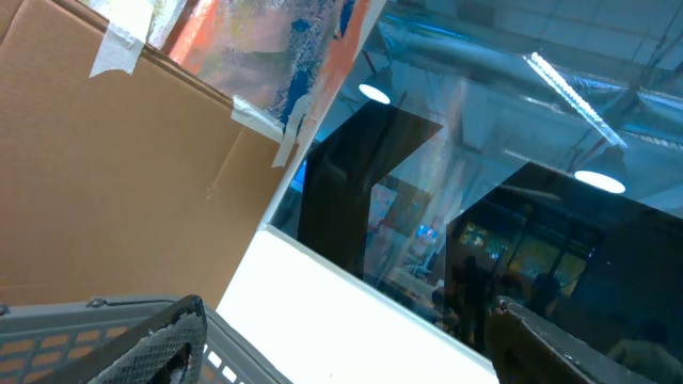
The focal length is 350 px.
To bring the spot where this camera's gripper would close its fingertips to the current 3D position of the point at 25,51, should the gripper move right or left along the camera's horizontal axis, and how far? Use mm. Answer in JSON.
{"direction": "left", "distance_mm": 352}

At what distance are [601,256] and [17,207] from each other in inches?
38.13

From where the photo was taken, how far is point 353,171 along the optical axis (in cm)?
89.6

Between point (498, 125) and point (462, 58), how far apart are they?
0.191m

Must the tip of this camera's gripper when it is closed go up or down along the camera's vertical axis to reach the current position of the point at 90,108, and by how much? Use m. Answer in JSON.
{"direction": "up", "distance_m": 0.146}

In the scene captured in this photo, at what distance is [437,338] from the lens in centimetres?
76.7

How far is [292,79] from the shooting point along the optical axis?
0.769 meters

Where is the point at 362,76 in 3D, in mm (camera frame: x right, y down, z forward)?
(49, -312, 929)

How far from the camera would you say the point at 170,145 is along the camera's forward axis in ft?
1.900

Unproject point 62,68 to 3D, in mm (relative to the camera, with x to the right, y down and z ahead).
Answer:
(-339, -149, 413)

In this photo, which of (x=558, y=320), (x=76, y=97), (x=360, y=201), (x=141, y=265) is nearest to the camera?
(x=76, y=97)

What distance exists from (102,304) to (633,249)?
906 mm

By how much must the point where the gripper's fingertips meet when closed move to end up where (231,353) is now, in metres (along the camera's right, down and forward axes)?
(-0.166, 0.205, 0.415)

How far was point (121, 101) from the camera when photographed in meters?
0.485

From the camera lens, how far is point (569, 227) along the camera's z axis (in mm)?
710

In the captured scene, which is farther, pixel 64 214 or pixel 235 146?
pixel 235 146

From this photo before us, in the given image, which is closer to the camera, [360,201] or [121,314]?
[121,314]

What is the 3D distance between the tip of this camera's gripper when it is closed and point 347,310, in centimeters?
78.0

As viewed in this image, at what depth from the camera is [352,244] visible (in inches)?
34.10

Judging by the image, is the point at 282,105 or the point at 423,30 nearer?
the point at 282,105

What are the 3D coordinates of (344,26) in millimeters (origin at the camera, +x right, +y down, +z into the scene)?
(0, -406, 841)

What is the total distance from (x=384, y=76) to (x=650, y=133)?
58.1 centimetres

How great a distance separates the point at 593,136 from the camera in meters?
0.714

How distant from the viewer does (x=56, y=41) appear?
0.398 m

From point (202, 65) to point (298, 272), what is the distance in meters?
0.535

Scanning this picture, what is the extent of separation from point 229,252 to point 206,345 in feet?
1.114

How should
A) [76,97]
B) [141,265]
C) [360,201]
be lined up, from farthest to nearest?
1. [360,201]
2. [141,265]
3. [76,97]
